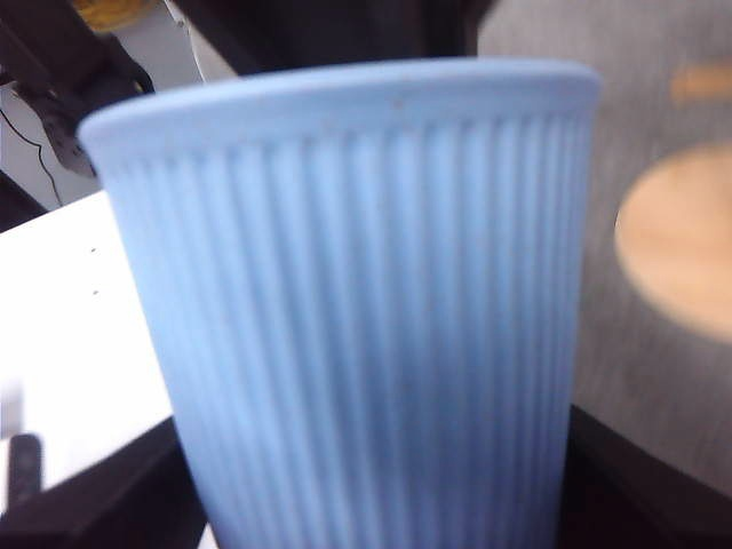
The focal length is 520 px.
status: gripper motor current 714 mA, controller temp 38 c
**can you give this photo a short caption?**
close-up from a wrist camera

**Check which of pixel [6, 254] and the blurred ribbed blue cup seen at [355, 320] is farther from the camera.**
pixel [6, 254]

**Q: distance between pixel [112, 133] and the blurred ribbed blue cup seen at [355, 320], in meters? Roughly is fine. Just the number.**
0.04

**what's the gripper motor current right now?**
the gripper motor current is 714 mA.

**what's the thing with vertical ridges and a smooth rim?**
it looks like a light blue ribbed cup.

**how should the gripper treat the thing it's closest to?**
hold it gently by the sides so it doesn't get squashed or slip.

